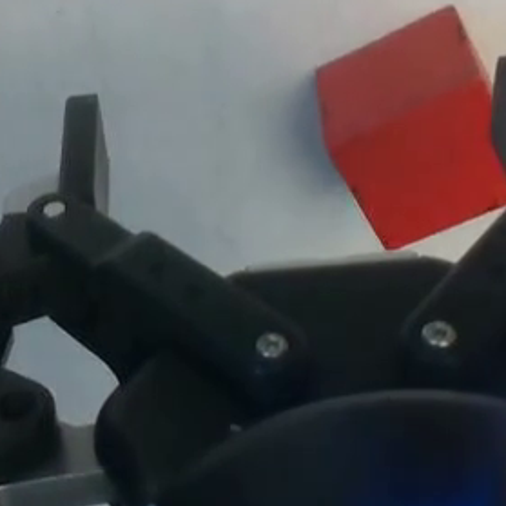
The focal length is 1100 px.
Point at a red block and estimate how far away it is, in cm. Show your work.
Position in the image: (401, 98)
Endpoints: (374, 42), (459, 221)
Apparent size = sqrt((459 - 374)^2 + (221 - 42)^2) = 198 px
Actual size ≈ 6.5 cm
Depth = focal length * actual size / apparent size = 1100 * 6.5 / 198 = 36.1 cm
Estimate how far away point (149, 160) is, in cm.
40.6
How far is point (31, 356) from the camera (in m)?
0.474
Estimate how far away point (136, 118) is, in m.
0.396
